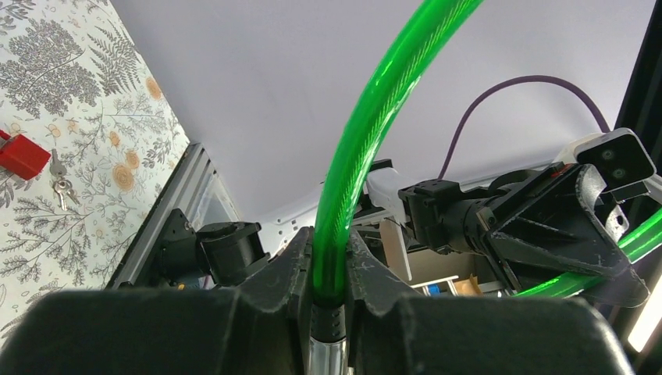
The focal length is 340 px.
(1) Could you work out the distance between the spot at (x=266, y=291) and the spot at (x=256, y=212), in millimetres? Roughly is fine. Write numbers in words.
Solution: Eight hundred millimetres
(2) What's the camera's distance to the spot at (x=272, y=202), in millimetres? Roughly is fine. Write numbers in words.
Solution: Eight hundred forty-one millimetres
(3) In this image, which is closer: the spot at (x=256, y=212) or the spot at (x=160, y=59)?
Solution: The spot at (x=160, y=59)
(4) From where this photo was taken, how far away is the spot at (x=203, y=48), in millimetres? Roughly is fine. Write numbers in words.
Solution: Six hundred twenty-two millimetres
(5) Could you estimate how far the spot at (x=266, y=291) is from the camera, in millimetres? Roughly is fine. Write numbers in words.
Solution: Seventy-seven millimetres
